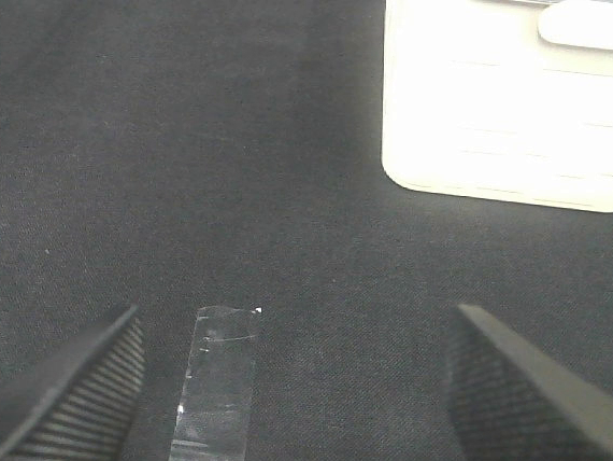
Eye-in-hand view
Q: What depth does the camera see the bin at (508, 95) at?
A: Approximately 36.6 cm.
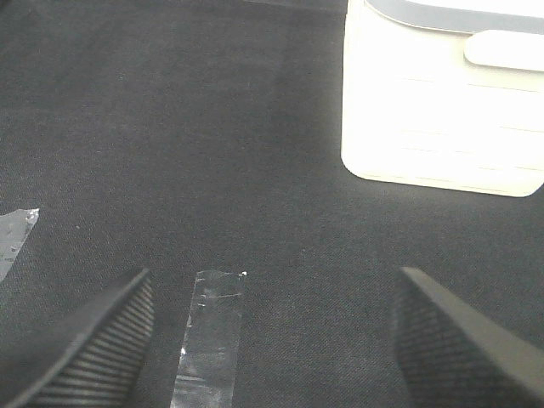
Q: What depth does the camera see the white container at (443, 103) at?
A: Approximately 36.6 cm.
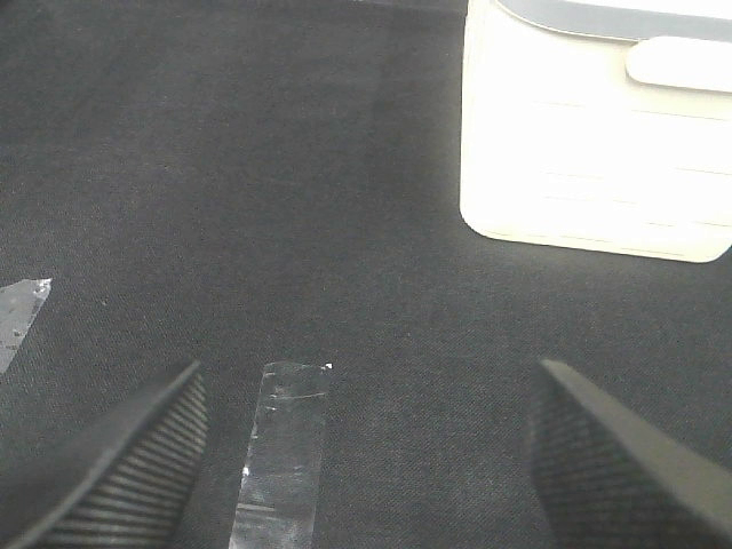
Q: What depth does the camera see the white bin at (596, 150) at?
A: Approximately 37.4 cm.
